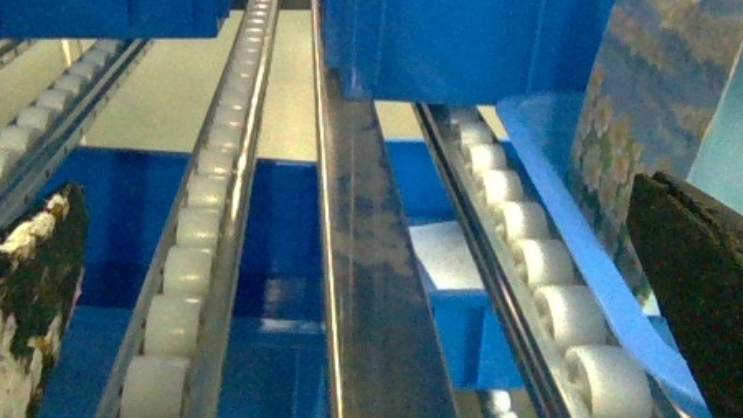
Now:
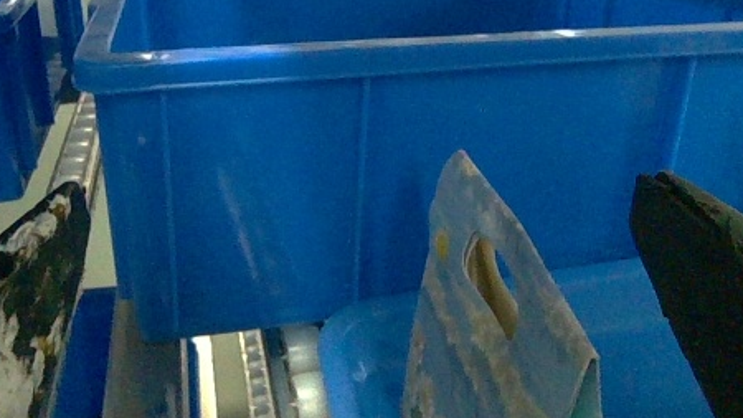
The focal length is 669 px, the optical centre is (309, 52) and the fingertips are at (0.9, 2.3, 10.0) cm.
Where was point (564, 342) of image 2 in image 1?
out of view
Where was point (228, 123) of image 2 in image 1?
out of view
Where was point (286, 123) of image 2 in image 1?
out of view
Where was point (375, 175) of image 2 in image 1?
out of view
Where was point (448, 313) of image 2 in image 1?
[634, 29]
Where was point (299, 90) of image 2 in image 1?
out of view
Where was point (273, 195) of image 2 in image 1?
out of view
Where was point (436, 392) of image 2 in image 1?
[616, 101]
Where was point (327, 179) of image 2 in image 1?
out of view
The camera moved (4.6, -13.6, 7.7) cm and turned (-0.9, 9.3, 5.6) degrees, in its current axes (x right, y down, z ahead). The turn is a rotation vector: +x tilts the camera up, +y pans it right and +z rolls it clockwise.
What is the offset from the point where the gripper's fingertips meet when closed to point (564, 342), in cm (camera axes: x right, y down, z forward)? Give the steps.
In image 1: out of view, so can't triangulate
Depth by eye ≈ 18.4 cm
Right of the camera ≈ 7.1 cm
Down from the camera ≈ 8.1 cm
From the fingertips = (right, down, depth) − fingertips = (7.1, 8.1, 18.4) − (0.9, 2.3, 10.0) = (6.2, 5.8, 8.4) cm
Between the fingers? no
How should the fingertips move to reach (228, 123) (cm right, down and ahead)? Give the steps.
In image 1: out of view, so can't triangulate
Depth by eye ≈ 32.6 cm
Right of the camera = (x − centre x) × depth / focal length = (228 − 309) × 32.6 / 669 = -3.9 cm
Down from the camera = (y − centre y) × depth / focal length = (123 − 52) × 32.6 / 669 = 3.5 cm
From the fingertips = (right, down, depth) − fingertips = (-3.9, 3.5, 32.6) − (0.9, 2.3, 10.0) = (-4.8, 1.2, 22.6) cm
Between the fingers? no
